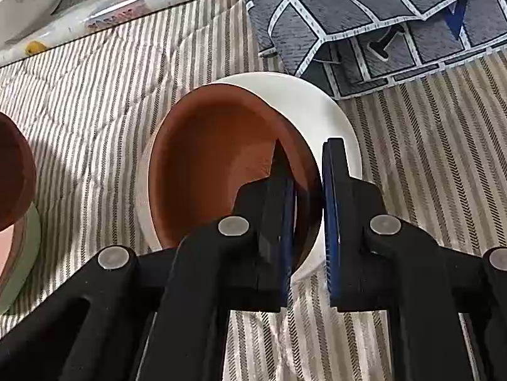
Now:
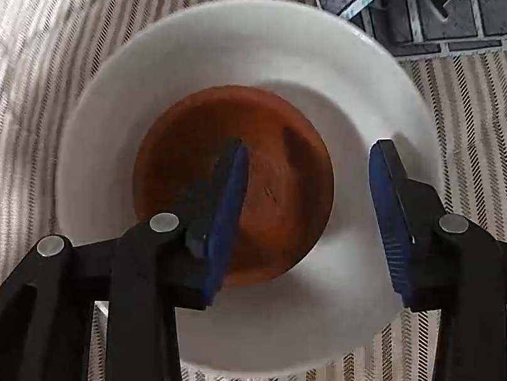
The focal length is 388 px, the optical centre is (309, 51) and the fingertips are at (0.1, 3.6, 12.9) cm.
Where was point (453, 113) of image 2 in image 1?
[402, 127]
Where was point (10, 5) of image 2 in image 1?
[80, 107]
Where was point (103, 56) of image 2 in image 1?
[154, 132]
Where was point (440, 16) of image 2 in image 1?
[382, 57]
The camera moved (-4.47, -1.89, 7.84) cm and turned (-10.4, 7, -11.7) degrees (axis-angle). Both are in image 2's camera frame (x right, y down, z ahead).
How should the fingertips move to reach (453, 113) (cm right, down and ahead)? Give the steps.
Match in image 1: (402, 127)
Lens distortion: small
With the camera's turn undone = (402, 127) rotated by (10.4, -7, 11.7) degrees = (342, 67)
Parallax in x = 342 - 453 = -111 px
Pixels from centre = 342 - 309 = 33 px
Depth = (focal length · move right - pixels from centre · move ahead) / parallax = (388 · (-4.47) - 33 · 7.84) / (-111) = (-1734.36 - 258.72) / (-111) = -1993.08 / (-111) = 18.0 cm
Right of the camera ≈ 7.1 cm
Down from the camera ≈ 3.0 cm
Offset = (right, down, depth) - fingertips = (7.1, 3.0, 18.0) - (0.1, 3.6, 12.9) = (7.0, -0.6, 5.1) cm
Between the fingers? no
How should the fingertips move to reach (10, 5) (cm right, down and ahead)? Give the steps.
Match in image 1: (80, 107)
Lens distortion: too large to triangulate
Depth ≈ 20.6 cm
Right of the camera ≈ -20.4 cm
Down from the camera ≈ -3.2 cm
Offset = (right, down, depth) - fingertips = (-20.4, -3.2, 20.6) - (0.1, 3.6, 12.9) = (-20.5, -6.8, 7.7) cm
Between the fingers? no
